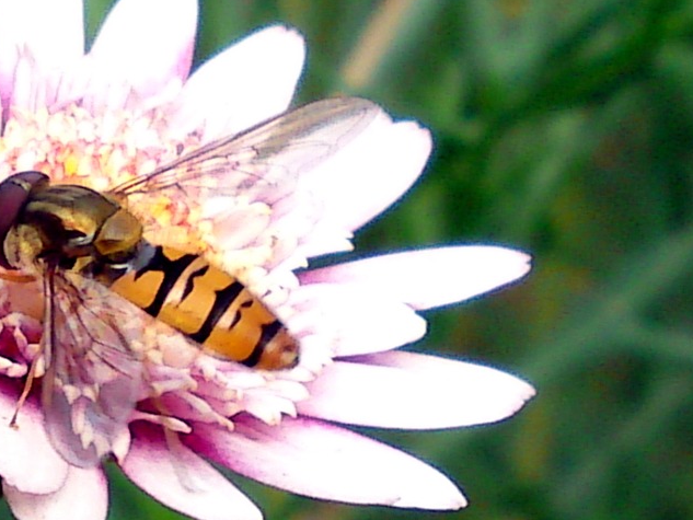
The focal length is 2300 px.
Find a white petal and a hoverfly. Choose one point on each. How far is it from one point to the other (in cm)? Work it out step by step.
White petal: pixel (326, 464), depth ≈ 6.4 cm
Hoverfly: pixel (145, 268), depth ≈ 6.9 cm
Gap in the image plane ≈ 0.8 cm
Depth gap = 6.9 - 6.4 = 0.5 cm
Straight-line distance = sqrt(gap in the image plane^2 + depth gap^2) = sqrt(0.8^2 + 0.5^2) = 0.9 cm
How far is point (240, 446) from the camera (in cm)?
6.6
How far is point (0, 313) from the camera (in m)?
0.07
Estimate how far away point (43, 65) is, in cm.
7.5
